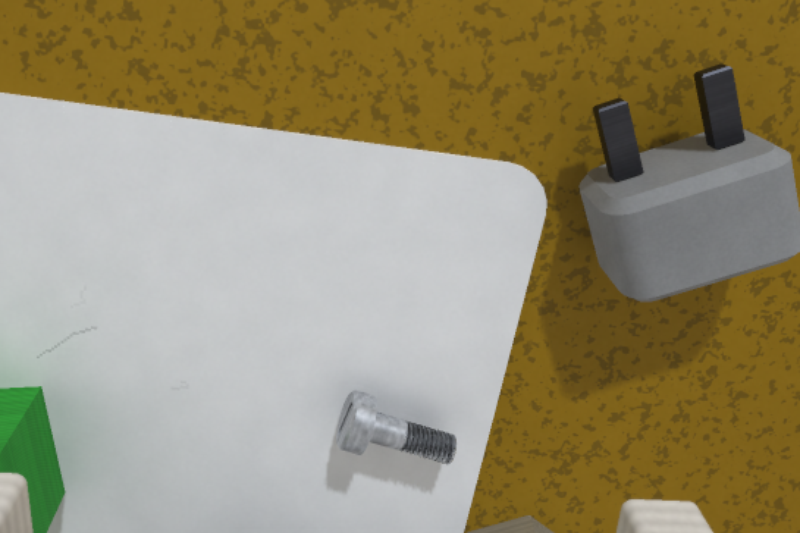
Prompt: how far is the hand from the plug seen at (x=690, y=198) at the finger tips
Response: Approximately 3.9 inches.

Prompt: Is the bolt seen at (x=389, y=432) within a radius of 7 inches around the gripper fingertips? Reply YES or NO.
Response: YES.

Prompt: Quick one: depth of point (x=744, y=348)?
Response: Approximately 7.6 inches.

